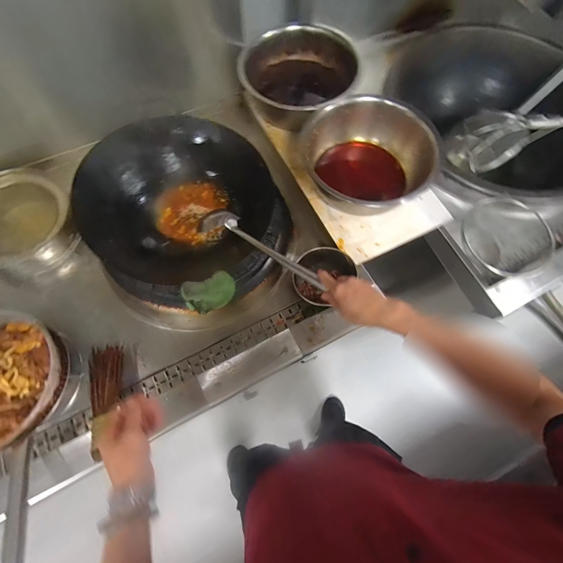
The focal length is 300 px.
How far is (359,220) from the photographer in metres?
0.877

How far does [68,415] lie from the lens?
723 mm

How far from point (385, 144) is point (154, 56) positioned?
88.4cm

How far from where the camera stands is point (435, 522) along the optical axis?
26.6 cm

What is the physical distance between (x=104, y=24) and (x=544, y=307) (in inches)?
97.93

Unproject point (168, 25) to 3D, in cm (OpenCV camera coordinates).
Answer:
(-38.7, -88.0, 102.8)

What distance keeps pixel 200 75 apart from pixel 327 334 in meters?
1.033

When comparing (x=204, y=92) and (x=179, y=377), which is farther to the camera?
(x=204, y=92)

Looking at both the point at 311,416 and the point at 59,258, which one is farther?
the point at 311,416

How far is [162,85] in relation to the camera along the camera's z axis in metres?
1.123

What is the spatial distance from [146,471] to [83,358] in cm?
48.6

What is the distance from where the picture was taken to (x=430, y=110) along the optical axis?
1455mm

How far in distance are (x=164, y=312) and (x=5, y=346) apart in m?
0.332

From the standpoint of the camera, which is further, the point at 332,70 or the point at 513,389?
the point at 332,70

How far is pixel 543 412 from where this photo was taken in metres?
0.370

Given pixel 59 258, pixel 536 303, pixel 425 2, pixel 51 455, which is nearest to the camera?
pixel 51 455

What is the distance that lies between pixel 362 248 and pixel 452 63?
1286mm

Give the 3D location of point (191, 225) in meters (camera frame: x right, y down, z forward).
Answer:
(-0.248, -0.153, 0.824)

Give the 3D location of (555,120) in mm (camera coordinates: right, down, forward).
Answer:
(1041, -612, 1138)

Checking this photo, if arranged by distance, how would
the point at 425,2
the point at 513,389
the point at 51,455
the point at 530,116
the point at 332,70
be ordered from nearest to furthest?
the point at 513,389 < the point at 51,455 < the point at 332,70 < the point at 530,116 < the point at 425,2

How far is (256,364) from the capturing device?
736mm

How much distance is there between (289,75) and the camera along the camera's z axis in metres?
1.127

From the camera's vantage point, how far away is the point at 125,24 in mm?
1024
